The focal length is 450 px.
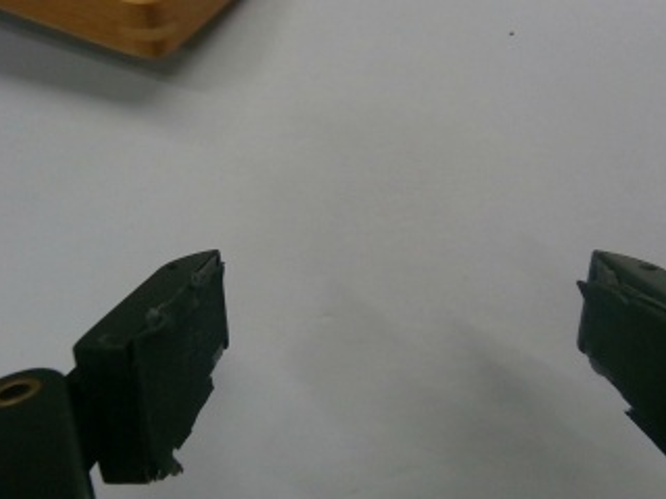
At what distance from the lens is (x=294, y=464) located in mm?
115

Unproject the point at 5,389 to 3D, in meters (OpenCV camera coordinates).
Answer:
(-0.044, 0.019, 0.064)

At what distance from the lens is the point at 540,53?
0.594 feet

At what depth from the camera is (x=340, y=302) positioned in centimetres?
13.4

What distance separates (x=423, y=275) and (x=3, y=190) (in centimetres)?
14.3

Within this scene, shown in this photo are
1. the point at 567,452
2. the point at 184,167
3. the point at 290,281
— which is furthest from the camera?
the point at 184,167

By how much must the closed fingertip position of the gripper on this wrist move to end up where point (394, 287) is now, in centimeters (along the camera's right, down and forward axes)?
(0.2, 0.5, 2.4)

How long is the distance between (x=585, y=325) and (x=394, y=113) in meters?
0.108

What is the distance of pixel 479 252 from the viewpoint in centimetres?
14.0

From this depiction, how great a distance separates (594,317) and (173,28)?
16.4 centimetres

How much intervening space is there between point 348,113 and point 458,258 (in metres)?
0.070

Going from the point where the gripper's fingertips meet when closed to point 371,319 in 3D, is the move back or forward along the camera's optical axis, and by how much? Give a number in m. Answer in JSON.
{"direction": "forward", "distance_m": 0.020}

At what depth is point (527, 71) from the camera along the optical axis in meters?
0.176

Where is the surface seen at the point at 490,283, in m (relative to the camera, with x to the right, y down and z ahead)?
(0.048, 0.010, 0.135)

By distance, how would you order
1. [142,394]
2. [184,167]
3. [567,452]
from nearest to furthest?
[142,394] < [567,452] < [184,167]

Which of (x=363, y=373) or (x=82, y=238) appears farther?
(x=82, y=238)

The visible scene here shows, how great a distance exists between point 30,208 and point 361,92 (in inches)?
4.77

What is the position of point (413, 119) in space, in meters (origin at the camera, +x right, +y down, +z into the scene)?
(0.030, -0.048, 0.166)

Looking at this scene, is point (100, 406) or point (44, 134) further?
point (44, 134)

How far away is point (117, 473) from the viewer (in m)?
0.068

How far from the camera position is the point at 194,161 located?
0.527 ft

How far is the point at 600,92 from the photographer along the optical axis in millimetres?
170

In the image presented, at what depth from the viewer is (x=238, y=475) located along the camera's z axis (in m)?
0.114

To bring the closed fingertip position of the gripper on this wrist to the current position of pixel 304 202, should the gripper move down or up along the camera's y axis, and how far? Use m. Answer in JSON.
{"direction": "up", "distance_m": 0.022}

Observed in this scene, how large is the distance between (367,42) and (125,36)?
0.298 feet

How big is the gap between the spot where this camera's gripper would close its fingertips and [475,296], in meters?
0.035

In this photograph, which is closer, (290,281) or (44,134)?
(290,281)
